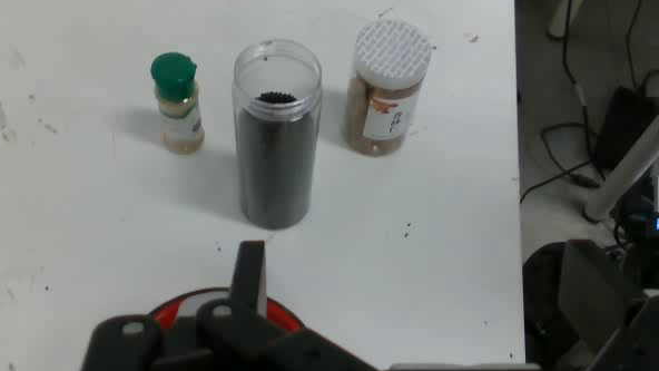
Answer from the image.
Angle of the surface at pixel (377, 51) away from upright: 88°
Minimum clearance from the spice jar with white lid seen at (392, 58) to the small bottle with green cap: 13 centimetres
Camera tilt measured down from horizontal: 59°
